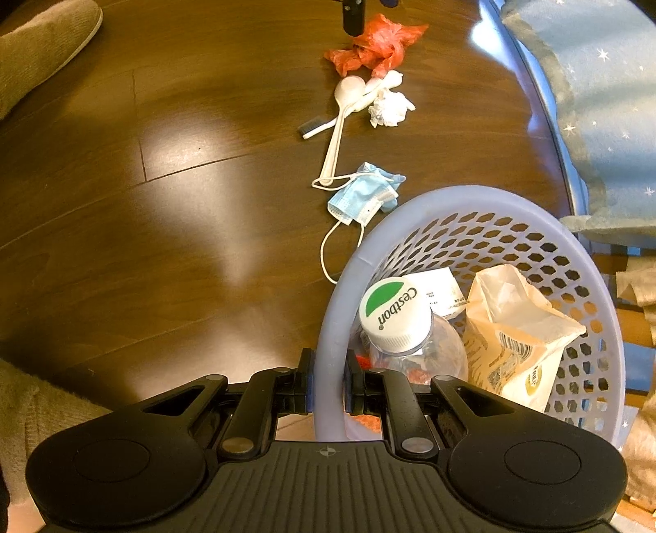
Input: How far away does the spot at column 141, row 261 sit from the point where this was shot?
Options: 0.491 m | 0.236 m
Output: 0.236 m
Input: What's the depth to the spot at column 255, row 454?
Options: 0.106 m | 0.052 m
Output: 0.052 m
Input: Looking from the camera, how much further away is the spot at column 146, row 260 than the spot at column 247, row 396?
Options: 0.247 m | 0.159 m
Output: 0.159 m
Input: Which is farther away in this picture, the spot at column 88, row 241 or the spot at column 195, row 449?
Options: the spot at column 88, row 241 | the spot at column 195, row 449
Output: the spot at column 88, row 241
